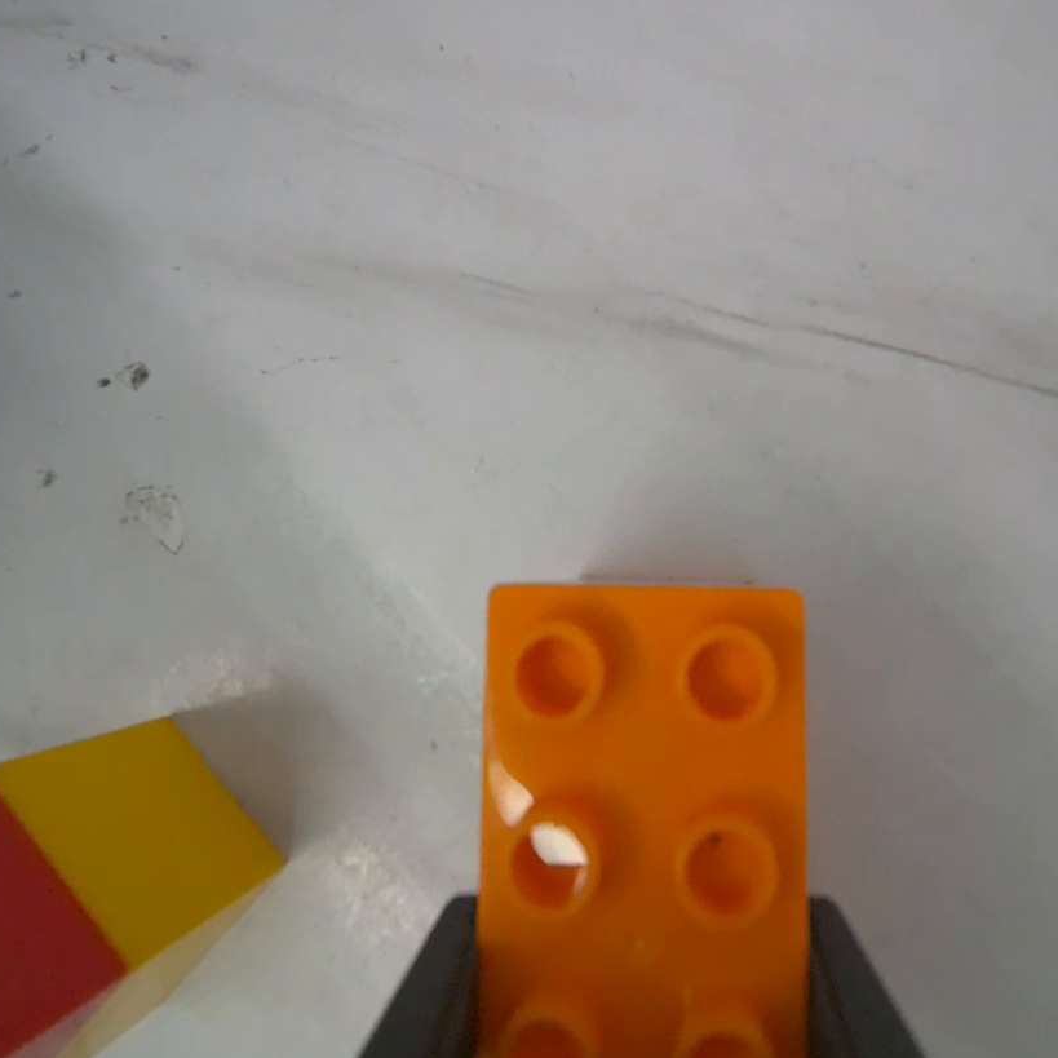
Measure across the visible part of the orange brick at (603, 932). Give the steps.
True span ≈ 3.0 cm
Edge pixels: (478, 932), (808, 932)
Span in pixels = 808 - 478 = 330 px
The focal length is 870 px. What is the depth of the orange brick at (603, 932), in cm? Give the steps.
Depth = focal length * true span / span in pixels = 870 * 3.0 / 330 = 7.9 cm
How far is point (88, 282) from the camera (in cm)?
15.5
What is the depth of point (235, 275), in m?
0.153
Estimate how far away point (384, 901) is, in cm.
14.1
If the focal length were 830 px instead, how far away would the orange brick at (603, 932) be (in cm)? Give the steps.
Depth = focal length * true span / span in pixels = 830 * 3.0 / 330 = 7.5 cm
